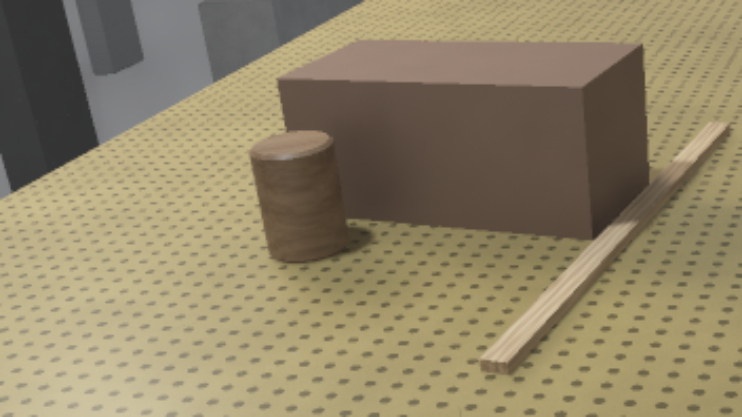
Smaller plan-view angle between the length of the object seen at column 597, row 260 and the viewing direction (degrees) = 34
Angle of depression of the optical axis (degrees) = 20
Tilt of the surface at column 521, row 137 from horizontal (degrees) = 90
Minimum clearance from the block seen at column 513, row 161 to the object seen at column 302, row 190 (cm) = 1.5
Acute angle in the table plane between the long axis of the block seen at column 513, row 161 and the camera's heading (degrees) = 55
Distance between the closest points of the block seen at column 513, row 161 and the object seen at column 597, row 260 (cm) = 0.4
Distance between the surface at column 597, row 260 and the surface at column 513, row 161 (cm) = 5.4
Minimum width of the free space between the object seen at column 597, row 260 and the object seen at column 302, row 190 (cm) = 9.4
